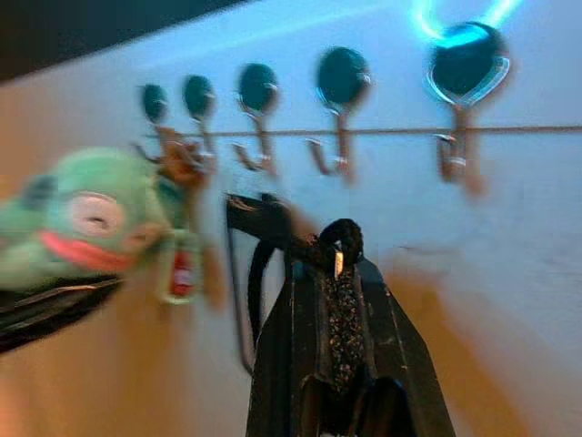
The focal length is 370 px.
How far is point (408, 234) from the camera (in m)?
0.131
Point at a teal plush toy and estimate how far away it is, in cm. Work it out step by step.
Position in the image: (87, 218)
Endpoints: (98, 148), (98, 275)
Apparent span = 275 - 148 = 127 px
True span ≈ 6.4 cm
Distance from the camera = focal length × true span / apparent span = 370 × 6.4 / 127 = 18.6 cm
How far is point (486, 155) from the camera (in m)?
0.108
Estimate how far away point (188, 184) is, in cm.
20.1
